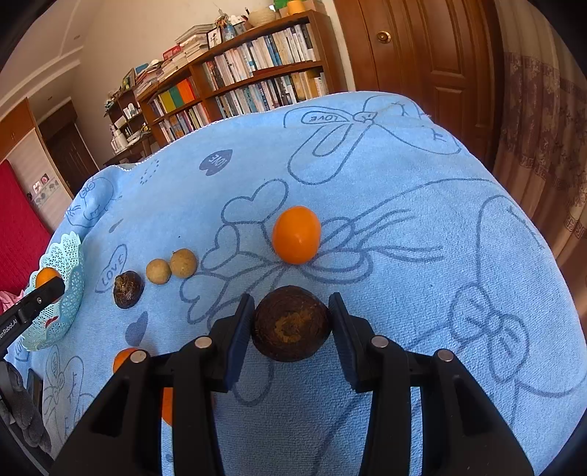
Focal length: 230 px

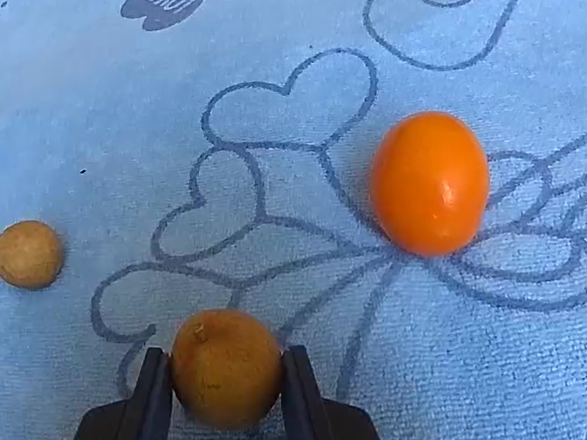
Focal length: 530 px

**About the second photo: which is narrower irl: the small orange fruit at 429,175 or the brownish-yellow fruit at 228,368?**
The brownish-yellow fruit.

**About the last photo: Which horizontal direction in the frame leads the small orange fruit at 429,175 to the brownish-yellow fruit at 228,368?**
Left.

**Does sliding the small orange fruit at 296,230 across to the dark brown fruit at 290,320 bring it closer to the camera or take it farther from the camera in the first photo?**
Closer.

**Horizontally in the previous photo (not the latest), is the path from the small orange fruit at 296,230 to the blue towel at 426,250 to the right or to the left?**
Right.

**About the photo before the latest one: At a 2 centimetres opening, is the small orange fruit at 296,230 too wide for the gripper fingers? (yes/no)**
Yes.

